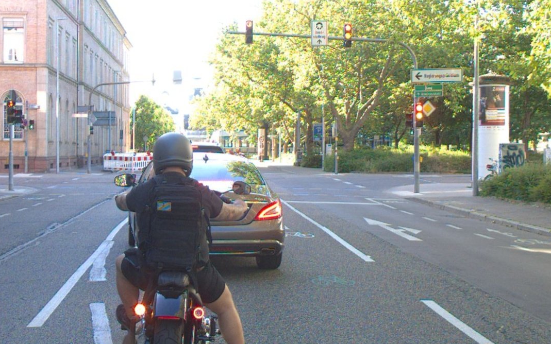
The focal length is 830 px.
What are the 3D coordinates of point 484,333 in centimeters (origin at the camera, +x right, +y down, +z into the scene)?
(176, 130, 722)

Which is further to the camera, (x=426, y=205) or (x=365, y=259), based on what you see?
(x=426, y=205)

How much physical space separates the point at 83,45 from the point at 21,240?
4749cm

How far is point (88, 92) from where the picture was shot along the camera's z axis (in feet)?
207

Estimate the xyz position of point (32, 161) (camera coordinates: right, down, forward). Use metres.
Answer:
(-14.05, -0.54, 47.19)

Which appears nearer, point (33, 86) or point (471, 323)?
point (471, 323)

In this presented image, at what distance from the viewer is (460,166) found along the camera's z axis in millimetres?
52857

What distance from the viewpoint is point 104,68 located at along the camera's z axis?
73414mm

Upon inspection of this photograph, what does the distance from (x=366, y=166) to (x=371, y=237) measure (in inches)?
1564

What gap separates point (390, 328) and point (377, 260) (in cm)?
448

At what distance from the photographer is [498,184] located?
2601cm

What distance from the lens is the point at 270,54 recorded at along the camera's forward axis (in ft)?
230

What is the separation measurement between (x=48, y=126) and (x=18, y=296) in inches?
1596

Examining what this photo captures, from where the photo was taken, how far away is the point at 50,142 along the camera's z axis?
160 ft

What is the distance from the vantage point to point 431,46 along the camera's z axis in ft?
166

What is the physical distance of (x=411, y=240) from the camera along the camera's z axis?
14553 millimetres

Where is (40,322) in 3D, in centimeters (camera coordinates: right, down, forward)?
(-211, 130, 741)

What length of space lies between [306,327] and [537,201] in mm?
16959

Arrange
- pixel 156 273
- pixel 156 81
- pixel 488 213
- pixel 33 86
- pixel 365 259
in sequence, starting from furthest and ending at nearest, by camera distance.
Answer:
pixel 156 81, pixel 33 86, pixel 488 213, pixel 365 259, pixel 156 273

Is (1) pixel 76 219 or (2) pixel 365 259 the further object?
(1) pixel 76 219

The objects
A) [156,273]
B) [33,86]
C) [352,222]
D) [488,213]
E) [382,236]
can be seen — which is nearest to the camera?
[156,273]

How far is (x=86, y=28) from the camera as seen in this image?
201 ft

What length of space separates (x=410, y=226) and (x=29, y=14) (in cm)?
3554
